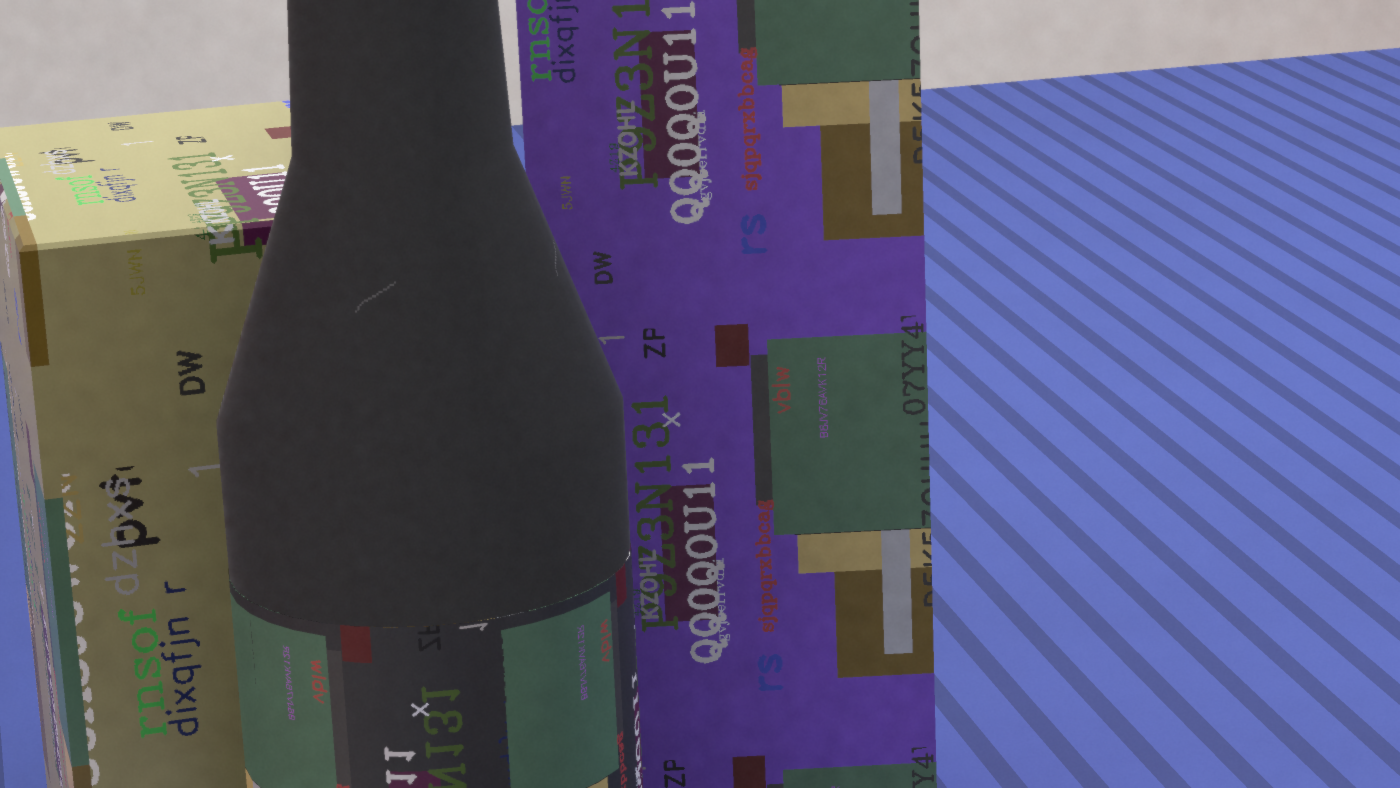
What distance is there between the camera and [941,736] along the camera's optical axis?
72.5 centimetres

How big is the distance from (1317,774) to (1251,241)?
0.448 meters

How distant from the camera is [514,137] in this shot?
132.8 cm

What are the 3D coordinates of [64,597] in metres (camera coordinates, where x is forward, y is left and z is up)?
(0.526, 0.099, -0.032)

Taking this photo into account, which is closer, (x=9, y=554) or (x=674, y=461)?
(x=674, y=461)

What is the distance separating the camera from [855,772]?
56.0 centimetres

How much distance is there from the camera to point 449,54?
0.469m

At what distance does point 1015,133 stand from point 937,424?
376 millimetres

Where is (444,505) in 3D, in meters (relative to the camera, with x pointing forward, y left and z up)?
(0.470, 0.036, -0.016)

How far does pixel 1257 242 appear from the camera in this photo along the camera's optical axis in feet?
3.679

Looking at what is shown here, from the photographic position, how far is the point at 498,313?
0.473 meters

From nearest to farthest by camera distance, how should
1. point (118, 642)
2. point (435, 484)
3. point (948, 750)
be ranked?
point (435, 484) → point (118, 642) → point (948, 750)

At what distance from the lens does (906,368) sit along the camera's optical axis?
0.541 metres

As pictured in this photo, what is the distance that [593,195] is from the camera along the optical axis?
0.531m

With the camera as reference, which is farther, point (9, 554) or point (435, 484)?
point (9, 554)

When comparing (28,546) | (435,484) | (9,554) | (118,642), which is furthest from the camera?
(9,554)

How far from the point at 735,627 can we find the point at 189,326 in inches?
4.06

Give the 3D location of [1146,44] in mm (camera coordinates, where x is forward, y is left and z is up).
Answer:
(3098, -411, 322)

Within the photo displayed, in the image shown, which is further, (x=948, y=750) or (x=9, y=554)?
(x=9, y=554)

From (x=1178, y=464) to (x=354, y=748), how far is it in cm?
45.4

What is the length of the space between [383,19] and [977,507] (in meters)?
0.430

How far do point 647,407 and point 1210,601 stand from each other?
291 millimetres

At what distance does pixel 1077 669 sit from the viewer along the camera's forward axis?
2.492ft
